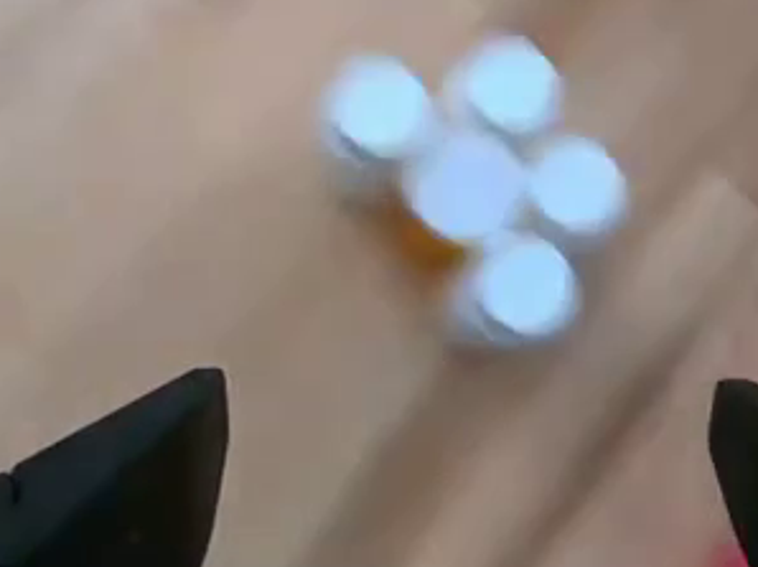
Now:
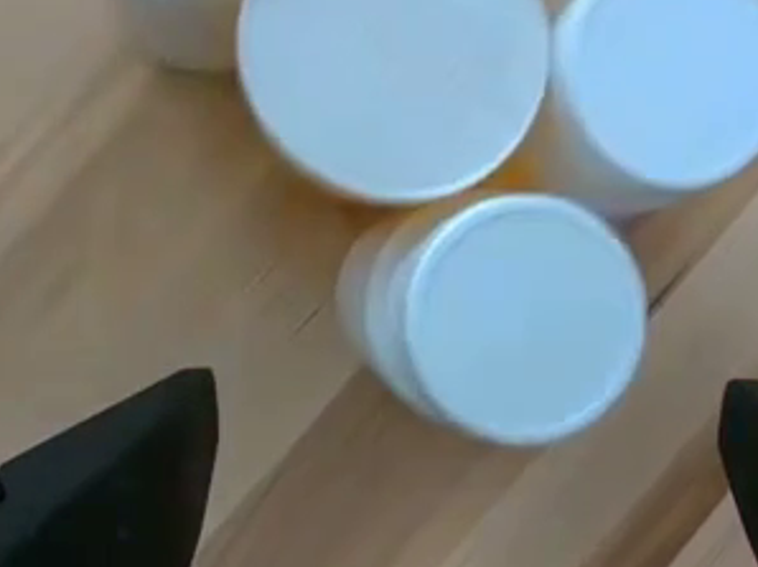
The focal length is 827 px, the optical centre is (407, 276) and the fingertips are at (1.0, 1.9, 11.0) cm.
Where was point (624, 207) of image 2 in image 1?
[567, 248]
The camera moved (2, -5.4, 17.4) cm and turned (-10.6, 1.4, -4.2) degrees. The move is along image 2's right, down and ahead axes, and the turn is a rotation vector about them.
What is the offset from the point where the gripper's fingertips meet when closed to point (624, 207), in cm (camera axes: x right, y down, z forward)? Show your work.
In image 1: (567, 248)
Lens distortion: small
With the camera's turn undone = (567, 248) rotated by (10.6, -1.4, 4.2) degrees = (557, 104)
Parallax in y = 104 - 207 = -103 px
Pixels from centre = 104 - 276 = -172 px
Depth = (focal length × move down - pixels from centre × move ahead) / parallax = (827 × (-5.4) - (-172) × 17.4) / (-103) = (-4465.8 - (-2992.8)) / (-103) = -1473 / (-103) = 14.3 cm
Right of the camera = (x - centre x) × depth / focal length = (624 - 407) × 14.3 / 827 = 3.8 cm
Down from the camera = (y - centre y) × depth / focal length = (207 - 276) × 14.3 / 827 = -1.2 cm
From the fingertips = (right, down, depth) - fingertips = (3.8, -1.2, 14.3) - (1.0, 1.9, 11.0) = (2.8, -3.1, 3.3) cm
Between the fingers? no
